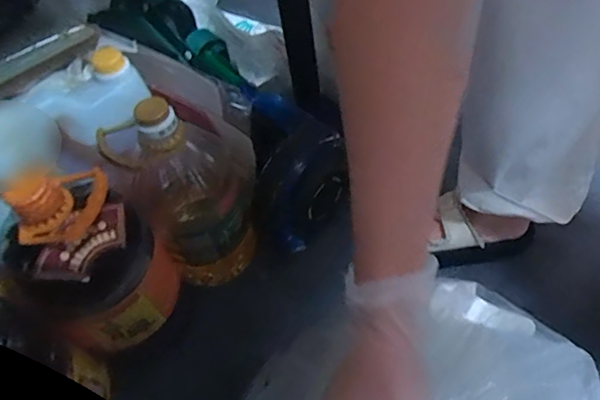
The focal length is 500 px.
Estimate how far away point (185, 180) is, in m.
0.649
